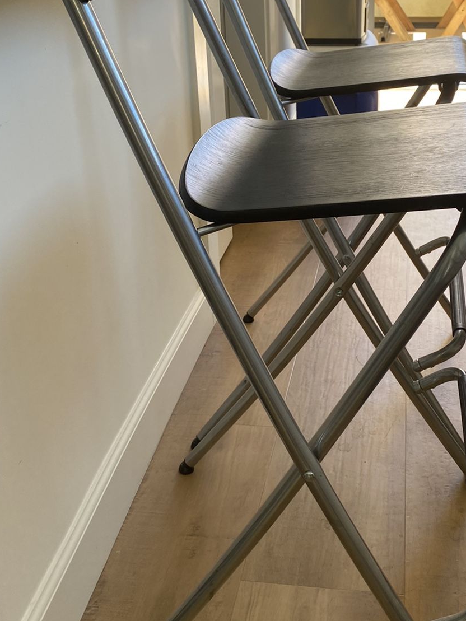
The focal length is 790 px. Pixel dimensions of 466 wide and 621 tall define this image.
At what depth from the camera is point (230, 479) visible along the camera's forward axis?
4.25 ft

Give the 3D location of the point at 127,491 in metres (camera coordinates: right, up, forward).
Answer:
(-0.16, -0.27, 1.23)

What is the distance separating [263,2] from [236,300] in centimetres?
93

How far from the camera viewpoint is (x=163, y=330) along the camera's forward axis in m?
1.43

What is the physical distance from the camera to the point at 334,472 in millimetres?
1296

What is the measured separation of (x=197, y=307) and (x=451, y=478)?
630 mm

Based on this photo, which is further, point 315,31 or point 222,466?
point 315,31

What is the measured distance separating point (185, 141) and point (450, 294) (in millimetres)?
603

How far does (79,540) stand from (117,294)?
35 cm

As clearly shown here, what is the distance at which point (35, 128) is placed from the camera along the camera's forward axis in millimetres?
894

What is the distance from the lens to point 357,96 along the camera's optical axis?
242 cm

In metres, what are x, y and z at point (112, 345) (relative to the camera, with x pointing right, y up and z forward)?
(-0.17, -0.05, 1.16)

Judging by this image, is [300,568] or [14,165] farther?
[300,568]

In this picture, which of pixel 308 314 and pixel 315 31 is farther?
pixel 315 31

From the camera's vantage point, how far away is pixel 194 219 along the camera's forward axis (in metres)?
1.78

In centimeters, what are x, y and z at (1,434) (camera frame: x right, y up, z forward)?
(-24, -13, 84)

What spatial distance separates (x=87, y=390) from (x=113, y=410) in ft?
0.38

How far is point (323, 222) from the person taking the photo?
1.35 m

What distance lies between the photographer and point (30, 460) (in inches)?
35.7

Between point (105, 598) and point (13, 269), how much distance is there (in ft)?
1.61

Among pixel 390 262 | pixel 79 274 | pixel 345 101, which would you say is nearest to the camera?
pixel 79 274

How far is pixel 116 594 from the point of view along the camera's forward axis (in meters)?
1.09

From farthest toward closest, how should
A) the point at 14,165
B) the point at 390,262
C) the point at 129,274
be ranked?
the point at 390,262
the point at 129,274
the point at 14,165
